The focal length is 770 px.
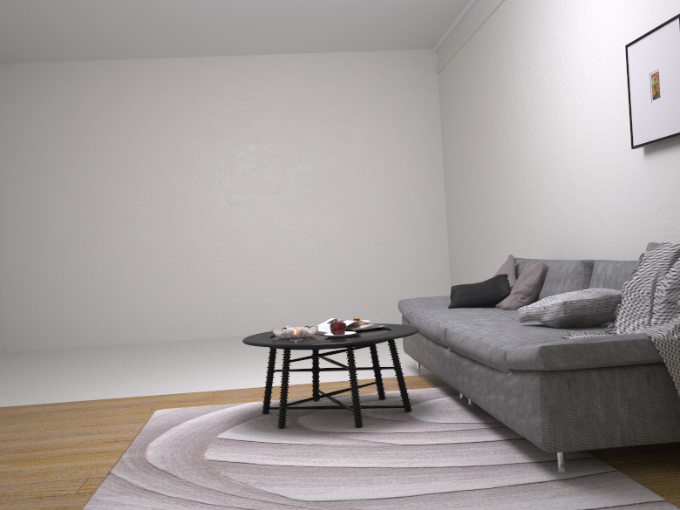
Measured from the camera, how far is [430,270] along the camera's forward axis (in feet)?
29.7

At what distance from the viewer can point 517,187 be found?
6436 mm

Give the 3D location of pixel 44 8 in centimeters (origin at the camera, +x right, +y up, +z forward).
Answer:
(-263, 220, 689)

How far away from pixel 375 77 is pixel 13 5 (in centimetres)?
396

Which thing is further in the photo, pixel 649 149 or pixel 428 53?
pixel 428 53

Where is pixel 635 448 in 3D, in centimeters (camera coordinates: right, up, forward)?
(120, -79, 315)

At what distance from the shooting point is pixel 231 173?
348 inches

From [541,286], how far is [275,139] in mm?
4740

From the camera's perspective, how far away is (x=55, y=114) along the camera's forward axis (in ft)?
28.5

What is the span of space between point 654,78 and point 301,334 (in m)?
2.26

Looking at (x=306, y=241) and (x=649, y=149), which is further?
(x=306, y=241)

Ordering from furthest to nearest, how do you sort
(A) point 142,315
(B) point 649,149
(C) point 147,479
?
(A) point 142,315 > (B) point 649,149 > (C) point 147,479

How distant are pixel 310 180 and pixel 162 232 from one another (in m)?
1.79

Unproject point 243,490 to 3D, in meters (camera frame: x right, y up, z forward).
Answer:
(-0.36, -0.87, 2.87)

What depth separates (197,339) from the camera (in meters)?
8.77

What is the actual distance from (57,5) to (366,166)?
373 centimetres

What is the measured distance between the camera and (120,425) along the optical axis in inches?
166

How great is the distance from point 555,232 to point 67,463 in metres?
3.70

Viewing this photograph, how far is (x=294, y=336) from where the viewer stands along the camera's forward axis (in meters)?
4.14

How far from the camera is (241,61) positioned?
8858 millimetres

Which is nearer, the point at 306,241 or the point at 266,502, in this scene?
the point at 266,502

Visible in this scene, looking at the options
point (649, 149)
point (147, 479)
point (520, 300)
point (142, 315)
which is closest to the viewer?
point (147, 479)

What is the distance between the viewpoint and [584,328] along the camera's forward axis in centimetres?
358
